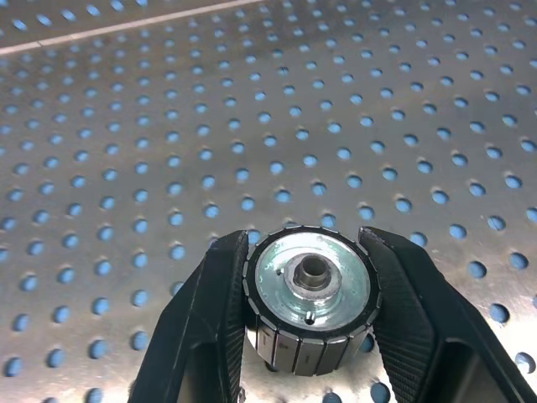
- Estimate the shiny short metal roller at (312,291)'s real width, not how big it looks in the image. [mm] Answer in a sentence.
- Edge to edge, the shiny short metal roller at (312,291) spans 33 mm.
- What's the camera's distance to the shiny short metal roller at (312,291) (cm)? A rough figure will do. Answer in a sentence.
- In camera coordinates, the shiny short metal roller at (312,291) has a depth of 8 cm.
